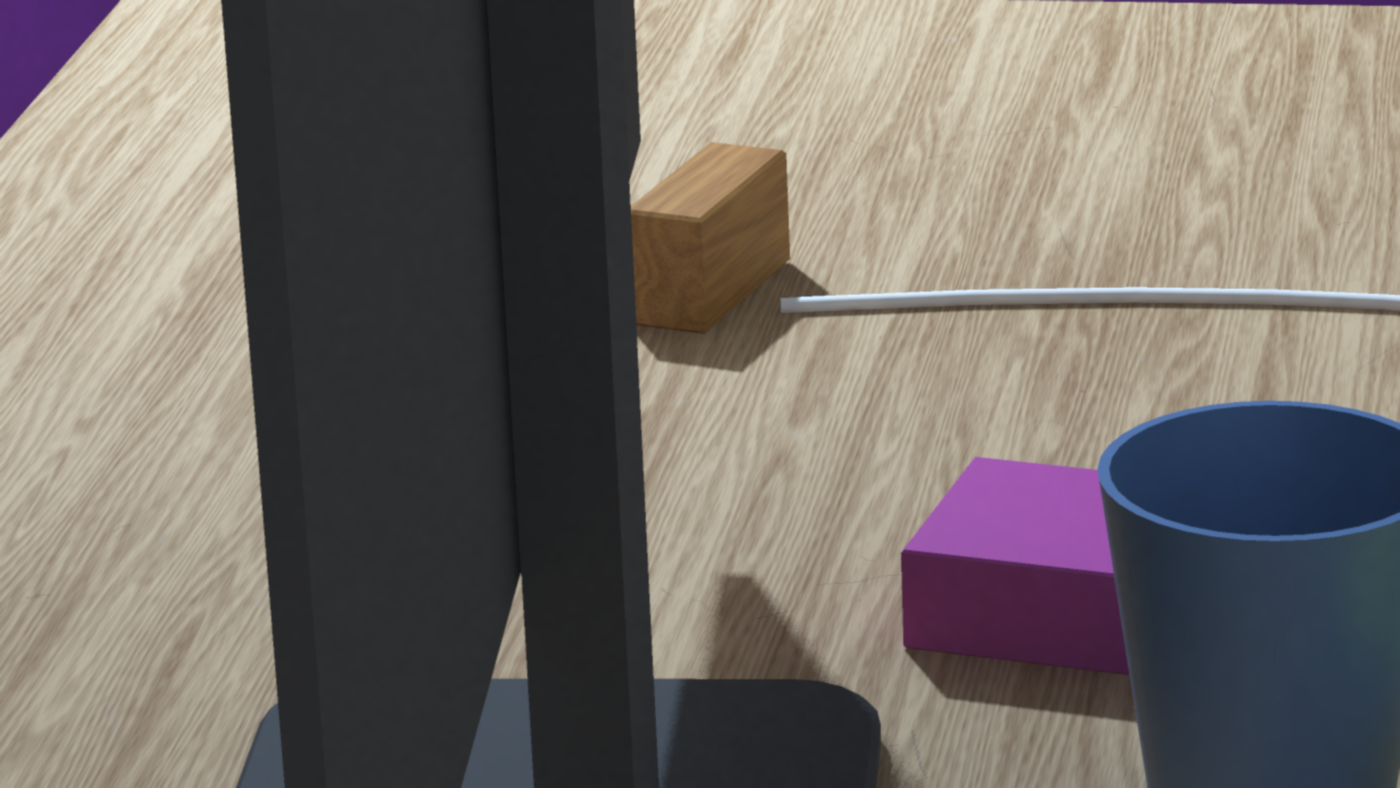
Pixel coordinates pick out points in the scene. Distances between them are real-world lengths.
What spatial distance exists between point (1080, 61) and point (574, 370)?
70.7 cm

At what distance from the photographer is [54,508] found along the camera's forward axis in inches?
60.60

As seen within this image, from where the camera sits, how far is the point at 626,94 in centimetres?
148.8

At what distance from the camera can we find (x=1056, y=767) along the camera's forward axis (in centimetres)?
135.3

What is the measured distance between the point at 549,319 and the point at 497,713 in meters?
0.201

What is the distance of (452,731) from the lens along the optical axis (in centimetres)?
112.3

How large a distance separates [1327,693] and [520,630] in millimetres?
276

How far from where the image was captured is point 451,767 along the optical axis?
3.679ft

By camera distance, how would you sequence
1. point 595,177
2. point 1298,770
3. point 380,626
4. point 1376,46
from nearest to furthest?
1. point 380,626
2. point 595,177
3. point 1298,770
4. point 1376,46

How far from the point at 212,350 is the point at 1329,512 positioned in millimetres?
465

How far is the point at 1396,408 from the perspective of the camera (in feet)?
5.147

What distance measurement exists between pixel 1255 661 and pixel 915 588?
0.571ft

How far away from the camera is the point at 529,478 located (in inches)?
48.06

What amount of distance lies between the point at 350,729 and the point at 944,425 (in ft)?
1.991

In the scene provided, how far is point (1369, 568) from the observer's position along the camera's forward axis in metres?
1.252

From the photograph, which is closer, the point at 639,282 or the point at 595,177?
the point at 595,177

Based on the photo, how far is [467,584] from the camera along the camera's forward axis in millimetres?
1148

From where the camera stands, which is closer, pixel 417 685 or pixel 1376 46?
pixel 417 685

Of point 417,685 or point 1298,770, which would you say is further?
point 1298,770

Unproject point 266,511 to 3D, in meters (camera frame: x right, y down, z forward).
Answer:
(-0.080, 0.022, 0.934)

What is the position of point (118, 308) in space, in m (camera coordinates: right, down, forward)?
(-0.195, -0.029, 1.691)

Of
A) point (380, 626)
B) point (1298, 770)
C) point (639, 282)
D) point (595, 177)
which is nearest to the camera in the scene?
point (380, 626)

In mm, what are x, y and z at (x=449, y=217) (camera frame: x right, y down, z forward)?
(-56, -39, 1122)
